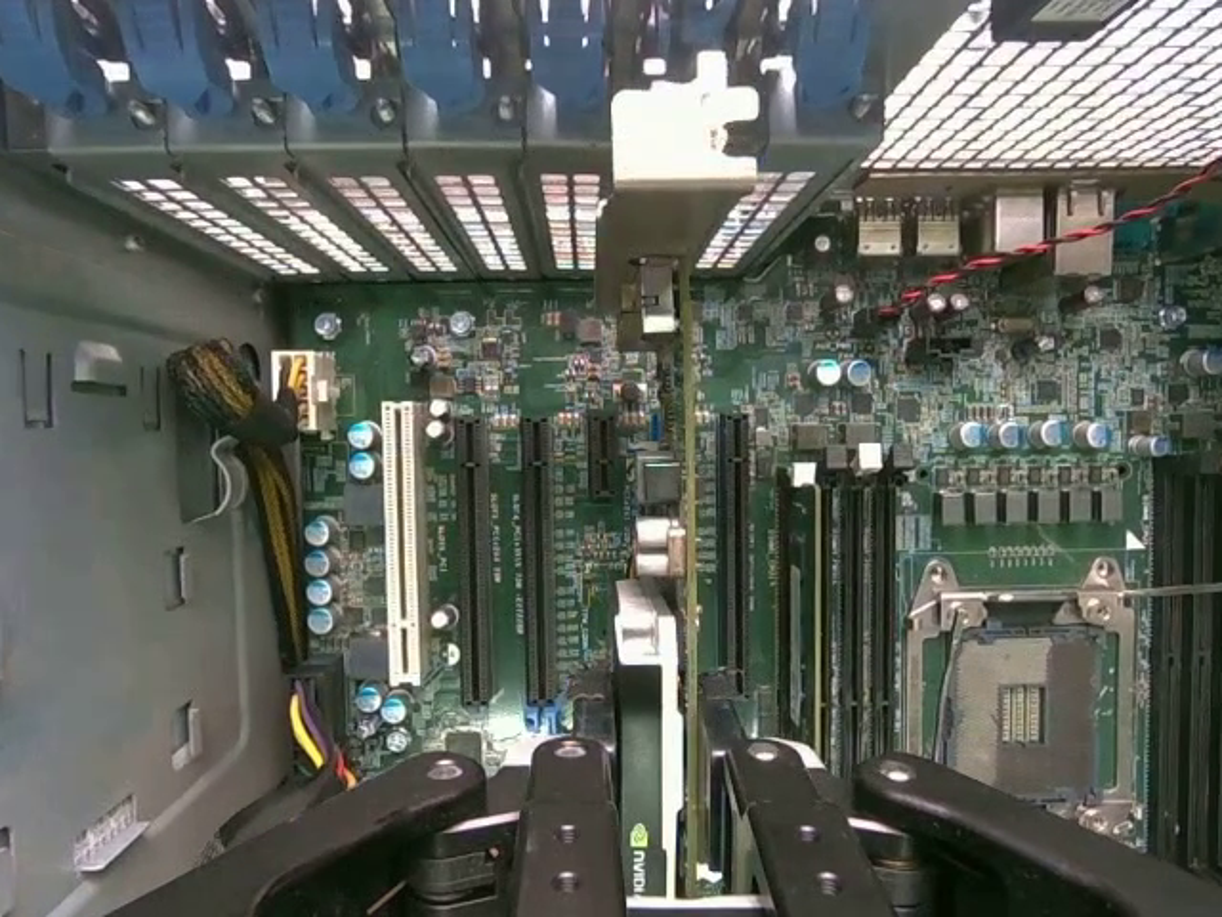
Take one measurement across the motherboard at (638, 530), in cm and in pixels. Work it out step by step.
Real size: about 27.2 cm
Edges: (306, 530), (1158, 530)
Size in pixels = 1158 - 306 = 852 px
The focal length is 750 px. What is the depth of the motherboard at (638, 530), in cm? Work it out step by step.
Depth = focal length * real size / size in pixels = 750 * 27.2 / 852 = 23.9 cm
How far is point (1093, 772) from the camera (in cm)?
24.4
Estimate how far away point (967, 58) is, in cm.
13.6
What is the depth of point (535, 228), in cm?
17.8
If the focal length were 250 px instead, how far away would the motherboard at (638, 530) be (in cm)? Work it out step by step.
Depth = focal length * real size / size in pixels = 250 * 27.2 / 852 = 8.0 cm
